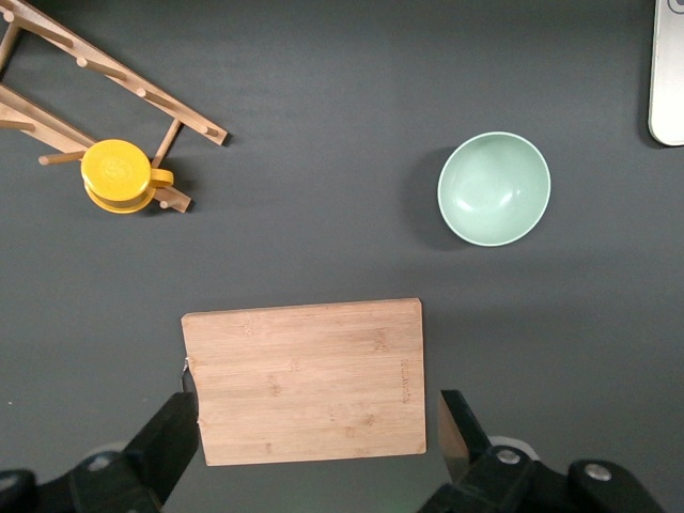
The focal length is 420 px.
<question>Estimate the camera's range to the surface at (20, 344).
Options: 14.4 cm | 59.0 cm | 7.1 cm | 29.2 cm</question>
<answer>59.0 cm</answer>
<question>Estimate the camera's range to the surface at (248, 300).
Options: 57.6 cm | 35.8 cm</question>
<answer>57.6 cm</answer>
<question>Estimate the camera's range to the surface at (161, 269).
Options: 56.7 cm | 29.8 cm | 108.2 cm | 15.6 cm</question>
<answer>56.7 cm</answer>
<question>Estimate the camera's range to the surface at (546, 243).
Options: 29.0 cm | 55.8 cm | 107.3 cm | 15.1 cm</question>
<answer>55.8 cm</answer>
